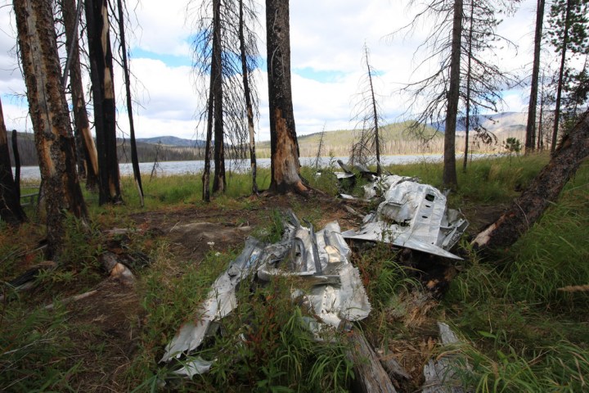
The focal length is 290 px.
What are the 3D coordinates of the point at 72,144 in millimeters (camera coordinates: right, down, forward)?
(-2626, -614, 3418)

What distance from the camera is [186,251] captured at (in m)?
3.93

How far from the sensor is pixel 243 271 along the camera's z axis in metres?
2.79

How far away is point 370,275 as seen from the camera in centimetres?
300

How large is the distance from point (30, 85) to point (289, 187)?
15.3 feet

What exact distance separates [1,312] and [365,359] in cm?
270

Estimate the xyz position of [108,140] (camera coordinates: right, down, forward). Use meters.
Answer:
(-4.56, -1.37, 7.09)

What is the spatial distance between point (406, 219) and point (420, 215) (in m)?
0.21

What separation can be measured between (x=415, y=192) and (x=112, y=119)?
7.07 m

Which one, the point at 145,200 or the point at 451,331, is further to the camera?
the point at 145,200

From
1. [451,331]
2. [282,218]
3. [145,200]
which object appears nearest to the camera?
[451,331]

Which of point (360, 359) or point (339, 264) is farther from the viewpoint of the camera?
point (339, 264)

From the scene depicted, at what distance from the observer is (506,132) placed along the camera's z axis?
63.5 m

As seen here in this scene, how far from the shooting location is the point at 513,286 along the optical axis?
10.6 ft

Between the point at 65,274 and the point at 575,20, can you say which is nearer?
the point at 65,274

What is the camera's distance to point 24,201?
854 cm

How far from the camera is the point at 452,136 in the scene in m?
8.11

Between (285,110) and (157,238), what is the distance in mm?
4002

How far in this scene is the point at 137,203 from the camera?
7664 mm

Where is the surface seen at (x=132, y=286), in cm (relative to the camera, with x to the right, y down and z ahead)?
(-168, 92, 298)

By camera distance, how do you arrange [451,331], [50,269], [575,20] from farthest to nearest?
1. [575,20]
2. [50,269]
3. [451,331]

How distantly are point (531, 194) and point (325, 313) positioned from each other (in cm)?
319

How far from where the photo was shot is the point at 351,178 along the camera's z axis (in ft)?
25.6
